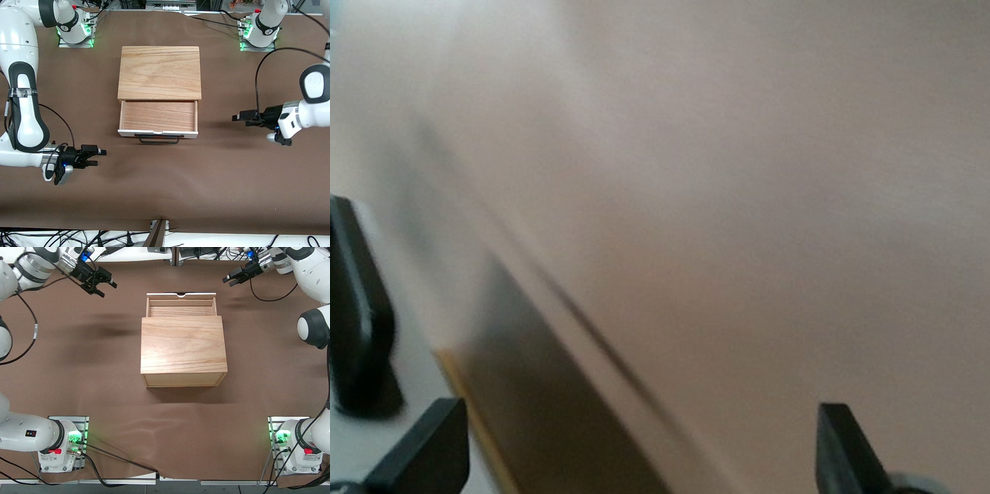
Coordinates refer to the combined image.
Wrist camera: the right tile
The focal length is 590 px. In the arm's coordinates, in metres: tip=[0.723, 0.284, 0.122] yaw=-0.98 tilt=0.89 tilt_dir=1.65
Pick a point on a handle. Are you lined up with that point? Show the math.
Handle: at (344, 302)
Where the gripper would land, going straight down: (867, 393)
Offset right in the image ~ -0.239 m
Offset up in the image ~ 0.049 m
Image right, in the arm's axes = (cos(yaw), sin(yaw)) = (cos(-0.98), sin(-0.98)) = (0.557, -0.830)
Image up, in the arm's axes = (-sin(yaw), cos(yaw)) = (0.830, 0.557)
Move = offset right * image right + offset up * image up = -0.239 * (0.557, -0.830) + 0.049 * (0.830, 0.557) = (-0.092, 0.226) m
Target = tip + move = (0.723, 0.284) + (-0.092, 0.226) = (0.631, 0.510) m
Distance to move = sqrt((-0.092)**2 + 0.226**2) = 0.244 m
Lined up (within 0.02 m)? 0.244 >= 0.02, so no
